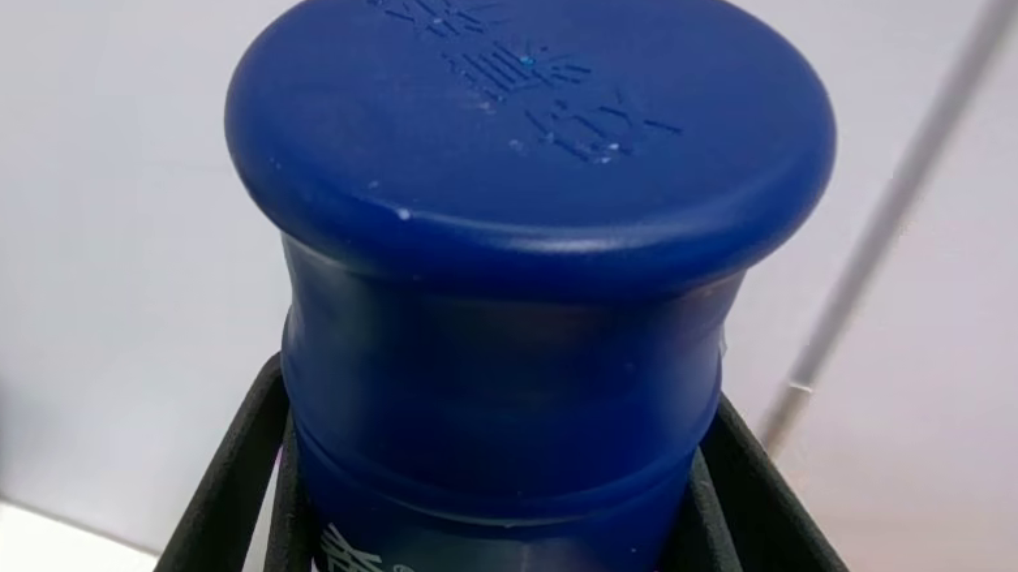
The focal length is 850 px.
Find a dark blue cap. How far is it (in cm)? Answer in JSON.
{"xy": [528, 128], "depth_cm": 8.5}
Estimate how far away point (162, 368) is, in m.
0.34
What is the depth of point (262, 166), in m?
0.09
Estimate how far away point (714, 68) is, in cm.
9.3
